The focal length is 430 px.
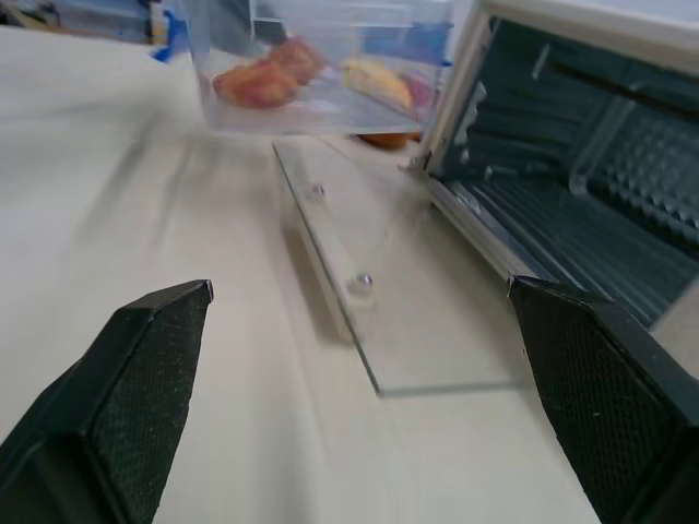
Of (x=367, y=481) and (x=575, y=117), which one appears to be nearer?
(x=367, y=481)

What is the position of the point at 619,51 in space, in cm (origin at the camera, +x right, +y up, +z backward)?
(16.1, 12.2, -25.0)

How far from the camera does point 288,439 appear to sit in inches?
7.23

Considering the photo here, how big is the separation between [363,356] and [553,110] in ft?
1.063

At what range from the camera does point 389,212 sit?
39.0cm

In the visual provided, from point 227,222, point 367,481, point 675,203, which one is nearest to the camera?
point 367,481

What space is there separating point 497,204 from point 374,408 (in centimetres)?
24.3

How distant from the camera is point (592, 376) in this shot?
7.1 cm

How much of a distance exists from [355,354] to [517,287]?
0.478 feet

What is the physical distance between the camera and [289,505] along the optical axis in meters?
0.161

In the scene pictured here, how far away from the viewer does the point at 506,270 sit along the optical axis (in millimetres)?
298

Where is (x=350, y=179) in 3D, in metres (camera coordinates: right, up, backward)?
(0.006, 0.079, -0.427)

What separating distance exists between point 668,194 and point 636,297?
16.5 cm

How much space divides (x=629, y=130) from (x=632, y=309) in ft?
0.749

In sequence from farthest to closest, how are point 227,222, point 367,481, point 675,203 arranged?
point 675,203, point 227,222, point 367,481

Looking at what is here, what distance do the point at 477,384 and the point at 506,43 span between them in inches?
10.88

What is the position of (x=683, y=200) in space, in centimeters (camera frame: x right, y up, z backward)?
(31.0, 5.5, -39.2)

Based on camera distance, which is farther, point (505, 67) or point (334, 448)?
point (505, 67)

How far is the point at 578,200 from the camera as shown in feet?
1.448

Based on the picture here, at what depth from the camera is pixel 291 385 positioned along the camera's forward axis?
207 mm

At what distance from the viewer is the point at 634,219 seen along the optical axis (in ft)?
1.380

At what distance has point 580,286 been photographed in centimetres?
29.7

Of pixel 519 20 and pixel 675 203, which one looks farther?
pixel 675 203
